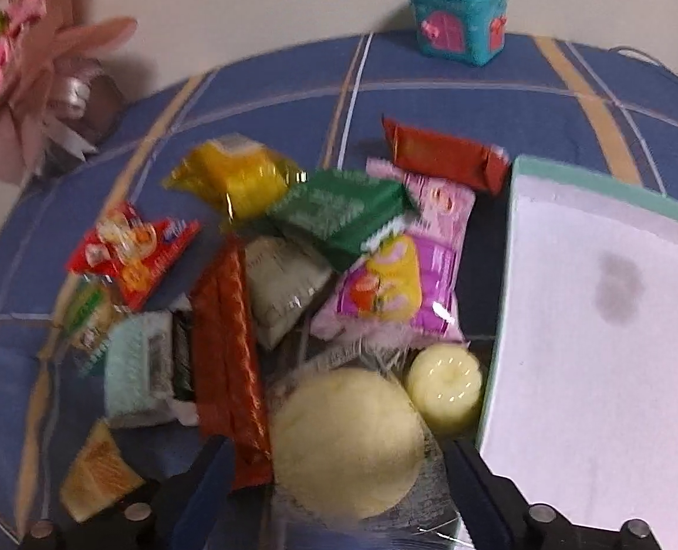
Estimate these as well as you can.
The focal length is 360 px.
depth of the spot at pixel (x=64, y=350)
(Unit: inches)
Around 8.8 in.
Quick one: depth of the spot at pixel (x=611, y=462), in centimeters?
Around 11.0 cm.
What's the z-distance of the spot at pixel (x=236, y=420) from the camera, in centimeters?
Around 13.6 cm.
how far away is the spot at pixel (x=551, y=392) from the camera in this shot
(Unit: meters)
Around 0.135 m.
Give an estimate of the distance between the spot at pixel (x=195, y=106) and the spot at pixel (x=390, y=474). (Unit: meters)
Around 0.410 m.
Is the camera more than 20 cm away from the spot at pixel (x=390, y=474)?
No.
